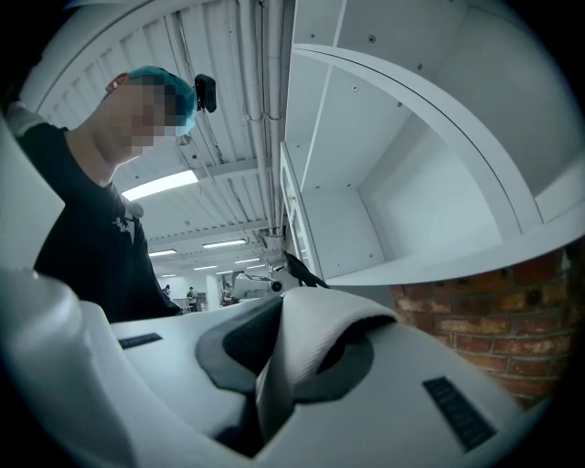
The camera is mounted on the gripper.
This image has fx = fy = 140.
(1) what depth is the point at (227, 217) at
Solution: 310.5 centimeters or so.
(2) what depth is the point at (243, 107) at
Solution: 111.3 centimeters or so.
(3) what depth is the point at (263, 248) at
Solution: 376.9 centimeters or so.
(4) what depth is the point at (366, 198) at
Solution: 47.2 centimeters or so.
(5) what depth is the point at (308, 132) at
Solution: 56.1 centimeters or so.
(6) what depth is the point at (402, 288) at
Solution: 40.9 centimeters or so.
